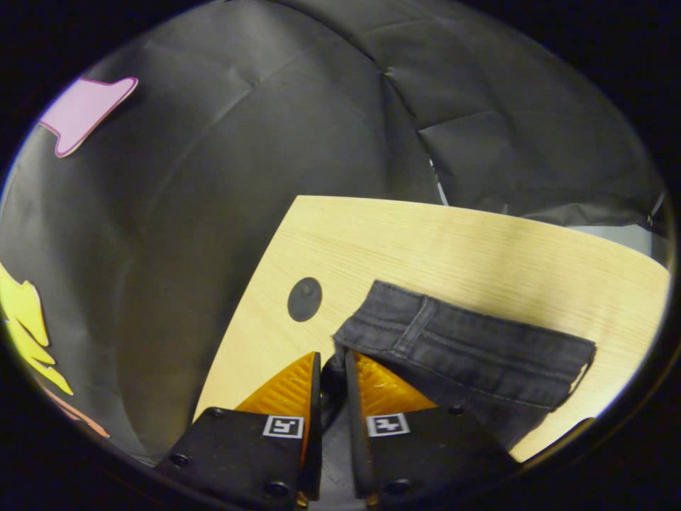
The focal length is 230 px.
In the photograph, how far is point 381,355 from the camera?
13.2cm

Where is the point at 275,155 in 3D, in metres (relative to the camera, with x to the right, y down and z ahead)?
(-0.109, -0.196, 0.344)

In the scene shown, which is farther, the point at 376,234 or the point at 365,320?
the point at 376,234

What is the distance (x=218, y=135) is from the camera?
0.898 feet

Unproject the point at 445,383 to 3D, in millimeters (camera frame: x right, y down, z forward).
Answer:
(63, 84, 103)

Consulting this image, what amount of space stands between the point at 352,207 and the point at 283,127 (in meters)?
0.224

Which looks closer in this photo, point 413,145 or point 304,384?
point 304,384

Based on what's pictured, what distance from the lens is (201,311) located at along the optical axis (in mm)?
314

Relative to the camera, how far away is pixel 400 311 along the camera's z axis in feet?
0.473

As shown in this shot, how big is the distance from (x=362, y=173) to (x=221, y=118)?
0.962 ft

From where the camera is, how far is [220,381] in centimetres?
29.7

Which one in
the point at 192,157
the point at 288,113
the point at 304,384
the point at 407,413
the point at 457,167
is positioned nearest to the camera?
the point at 407,413

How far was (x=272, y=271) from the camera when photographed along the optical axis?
0.327m

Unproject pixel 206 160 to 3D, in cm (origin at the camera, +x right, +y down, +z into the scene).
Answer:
(-19.9, -16.5, 27.4)

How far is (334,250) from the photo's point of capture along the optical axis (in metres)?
0.259

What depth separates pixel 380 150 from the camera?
430 millimetres

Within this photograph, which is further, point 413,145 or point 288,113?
point 413,145

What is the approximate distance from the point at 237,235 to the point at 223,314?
158 mm

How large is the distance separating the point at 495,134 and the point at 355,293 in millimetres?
677

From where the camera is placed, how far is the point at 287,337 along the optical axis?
245 mm

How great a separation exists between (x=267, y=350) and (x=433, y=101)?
2.323 ft

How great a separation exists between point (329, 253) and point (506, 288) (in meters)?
0.191

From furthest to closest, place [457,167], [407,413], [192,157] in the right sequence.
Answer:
[457,167]
[192,157]
[407,413]
